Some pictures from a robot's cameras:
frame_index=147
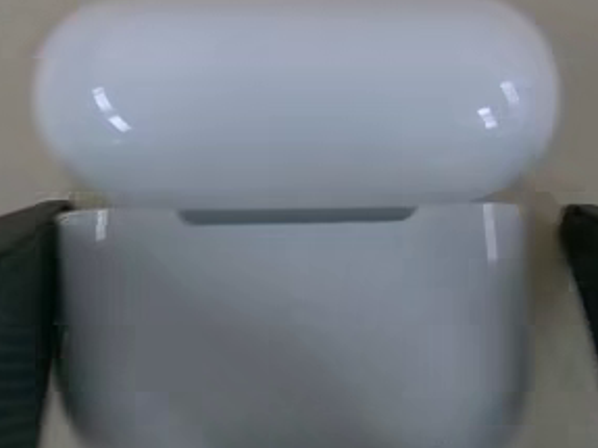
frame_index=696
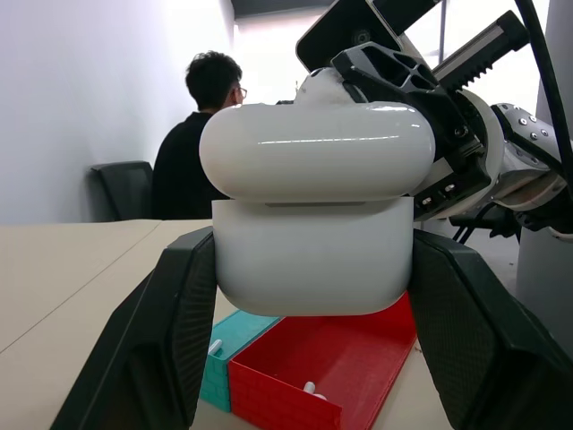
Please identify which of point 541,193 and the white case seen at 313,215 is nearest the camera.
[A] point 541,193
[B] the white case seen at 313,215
B
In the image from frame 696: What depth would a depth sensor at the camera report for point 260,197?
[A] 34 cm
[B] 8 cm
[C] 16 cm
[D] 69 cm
B
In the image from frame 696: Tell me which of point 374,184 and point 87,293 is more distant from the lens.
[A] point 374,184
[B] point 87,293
B
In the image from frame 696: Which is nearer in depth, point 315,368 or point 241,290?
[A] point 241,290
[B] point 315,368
A
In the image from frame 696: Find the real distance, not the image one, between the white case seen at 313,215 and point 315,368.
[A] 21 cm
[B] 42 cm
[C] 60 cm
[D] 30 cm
A
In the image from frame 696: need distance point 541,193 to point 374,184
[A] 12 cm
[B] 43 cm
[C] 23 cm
C
